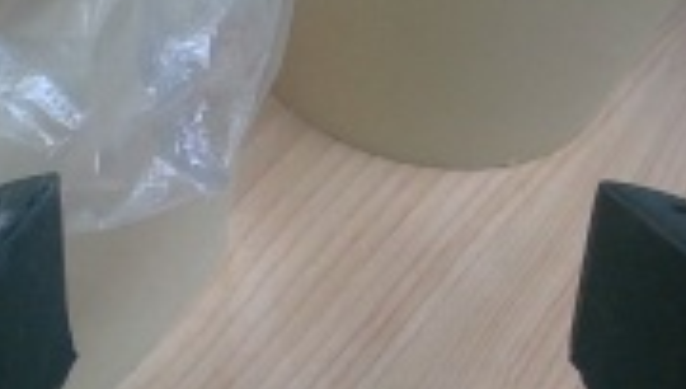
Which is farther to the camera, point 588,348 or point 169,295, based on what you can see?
point 169,295

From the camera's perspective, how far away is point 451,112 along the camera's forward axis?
24.9 cm

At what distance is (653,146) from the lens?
0.951ft

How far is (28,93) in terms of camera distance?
0.10 m

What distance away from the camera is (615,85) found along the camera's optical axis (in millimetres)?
280

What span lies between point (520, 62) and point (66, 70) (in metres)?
0.16

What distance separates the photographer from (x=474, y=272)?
242mm

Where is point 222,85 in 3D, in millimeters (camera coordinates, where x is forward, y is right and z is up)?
(126, -19, 17)

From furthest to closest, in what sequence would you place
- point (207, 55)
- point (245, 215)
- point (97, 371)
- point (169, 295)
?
point (245, 215), point (169, 295), point (97, 371), point (207, 55)

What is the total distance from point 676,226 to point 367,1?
147 millimetres

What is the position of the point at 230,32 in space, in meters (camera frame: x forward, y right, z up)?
(0.130, -0.018, 0.026)

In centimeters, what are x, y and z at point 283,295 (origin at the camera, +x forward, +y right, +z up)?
(22.7, -1.7, -2.8)

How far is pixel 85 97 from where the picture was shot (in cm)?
10.5

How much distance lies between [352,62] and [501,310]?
0.08 metres

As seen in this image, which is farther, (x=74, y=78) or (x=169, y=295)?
(x=169, y=295)

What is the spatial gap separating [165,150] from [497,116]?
0.15 meters

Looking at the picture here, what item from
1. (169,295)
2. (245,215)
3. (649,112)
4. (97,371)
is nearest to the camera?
(97,371)

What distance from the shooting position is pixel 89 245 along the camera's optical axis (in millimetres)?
158

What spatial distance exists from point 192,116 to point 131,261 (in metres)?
0.07

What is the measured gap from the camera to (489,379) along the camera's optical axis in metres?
0.22

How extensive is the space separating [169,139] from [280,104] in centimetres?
16.2

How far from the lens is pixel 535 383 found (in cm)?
22.1

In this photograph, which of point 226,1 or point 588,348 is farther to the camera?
point 226,1
